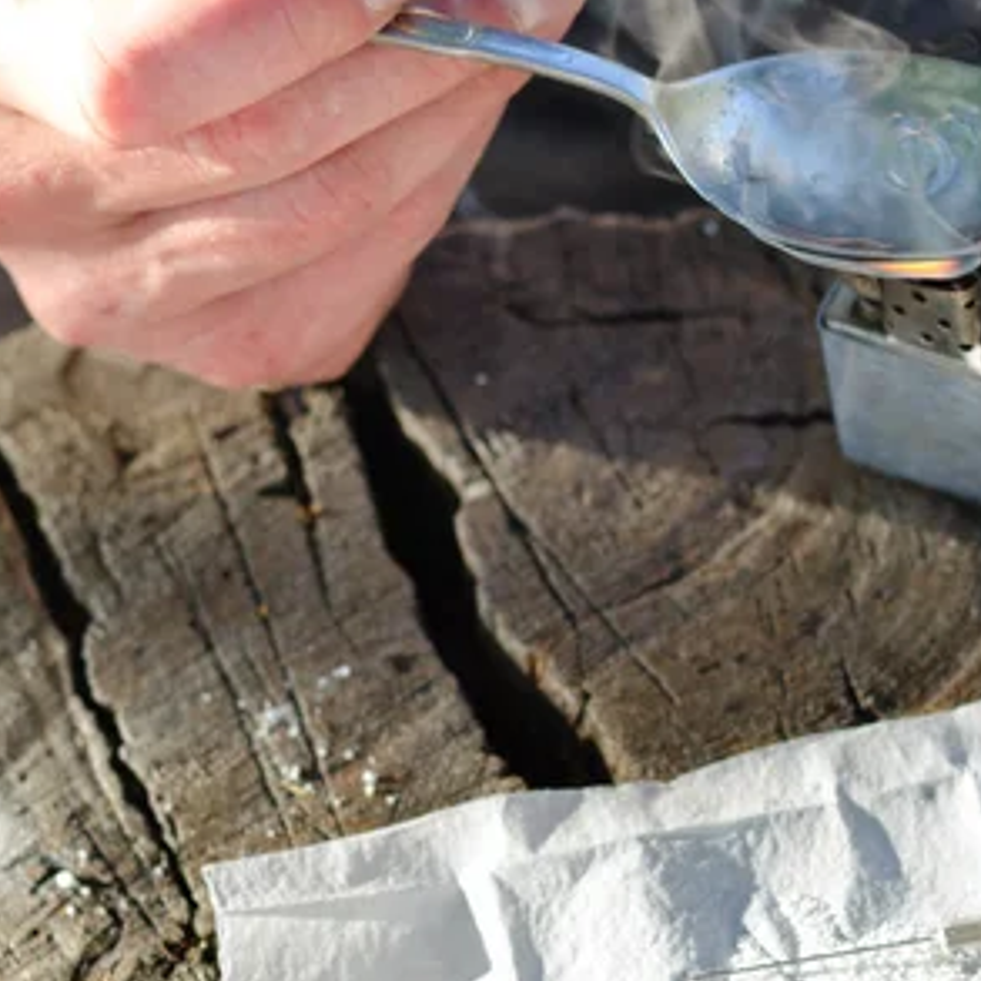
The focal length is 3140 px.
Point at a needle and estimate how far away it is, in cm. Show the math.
Location: (808, 959)
Endpoints: (688, 979), (939, 939)
Size in pixels = sqrt((939 - 688)^2 + (979 - 939)^2) = 254 px
True size: about 3.2 cm
Distance from the camera = focal length * true size / size in pixels = 3140 * 3.2 / 254 = 39.6 cm
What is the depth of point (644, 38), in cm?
55.4
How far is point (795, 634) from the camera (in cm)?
43.7
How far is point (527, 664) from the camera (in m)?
0.435
